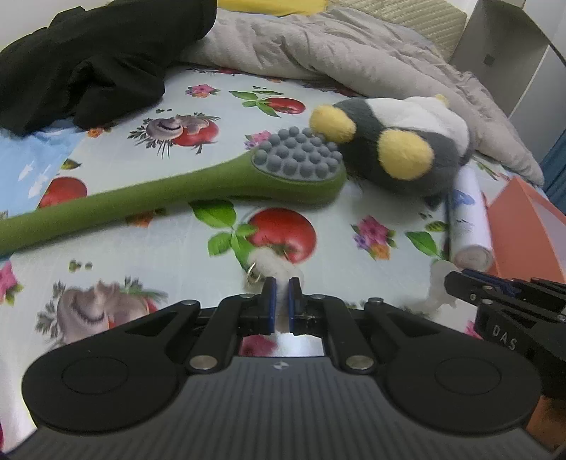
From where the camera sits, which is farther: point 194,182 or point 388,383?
point 194,182

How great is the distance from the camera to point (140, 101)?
31.8 centimetres

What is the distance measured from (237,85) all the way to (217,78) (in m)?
0.051

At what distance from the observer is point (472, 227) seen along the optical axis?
0.877ft

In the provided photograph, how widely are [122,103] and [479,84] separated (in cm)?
136.5

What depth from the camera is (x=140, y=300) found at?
18.5cm

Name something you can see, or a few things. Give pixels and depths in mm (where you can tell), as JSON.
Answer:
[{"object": "fruit-print sheet", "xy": [149, 248], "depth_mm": 217}, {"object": "white fluffy hair tie", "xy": [272, 269]}, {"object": "green massage brush", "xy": [198, 184], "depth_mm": 244}]

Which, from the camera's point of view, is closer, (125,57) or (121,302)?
(121,302)

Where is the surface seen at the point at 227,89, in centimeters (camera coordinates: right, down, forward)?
(-9.7, -23.4, 42.1)

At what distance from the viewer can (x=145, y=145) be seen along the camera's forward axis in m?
0.295

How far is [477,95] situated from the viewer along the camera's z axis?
0.786 metres

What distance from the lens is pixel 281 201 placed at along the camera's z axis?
0.940ft

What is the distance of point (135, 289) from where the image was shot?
0.189 metres

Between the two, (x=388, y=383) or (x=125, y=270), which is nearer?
(x=388, y=383)

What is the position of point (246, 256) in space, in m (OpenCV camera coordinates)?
(-0.032, 0.031, 0.236)

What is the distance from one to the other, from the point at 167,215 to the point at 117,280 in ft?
0.272

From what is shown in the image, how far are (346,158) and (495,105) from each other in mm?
1051

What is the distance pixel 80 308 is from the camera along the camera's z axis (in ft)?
0.532
